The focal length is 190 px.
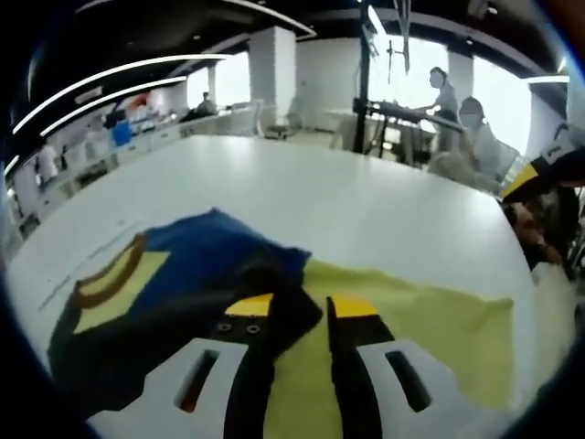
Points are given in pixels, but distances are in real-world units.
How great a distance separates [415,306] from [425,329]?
0.075 ft

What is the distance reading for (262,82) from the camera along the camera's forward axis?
336.9 cm

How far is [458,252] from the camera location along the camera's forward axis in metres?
0.167

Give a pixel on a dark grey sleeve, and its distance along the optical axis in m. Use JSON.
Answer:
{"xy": [155, 338], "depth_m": 0.091}

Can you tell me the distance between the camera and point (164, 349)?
0.086 meters

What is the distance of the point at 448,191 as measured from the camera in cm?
30.1

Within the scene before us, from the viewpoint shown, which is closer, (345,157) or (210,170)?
(210,170)

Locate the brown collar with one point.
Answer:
(111, 271)

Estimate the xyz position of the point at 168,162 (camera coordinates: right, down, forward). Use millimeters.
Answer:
(-377, -153, 450)

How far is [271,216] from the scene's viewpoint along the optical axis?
230 mm

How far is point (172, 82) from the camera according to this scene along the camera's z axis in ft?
12.395

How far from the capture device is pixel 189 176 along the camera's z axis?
1.140 ft

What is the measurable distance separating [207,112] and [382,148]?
2.143m

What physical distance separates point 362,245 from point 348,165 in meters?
0.234

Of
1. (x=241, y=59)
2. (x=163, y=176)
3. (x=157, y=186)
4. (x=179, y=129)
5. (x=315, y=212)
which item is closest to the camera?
(x=315, y=212)

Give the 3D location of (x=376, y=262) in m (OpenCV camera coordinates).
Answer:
(0.071, 0.044, 0.167)

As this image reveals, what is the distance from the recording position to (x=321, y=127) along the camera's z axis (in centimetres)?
418.9

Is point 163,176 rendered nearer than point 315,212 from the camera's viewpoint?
No

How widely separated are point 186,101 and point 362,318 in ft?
20.392
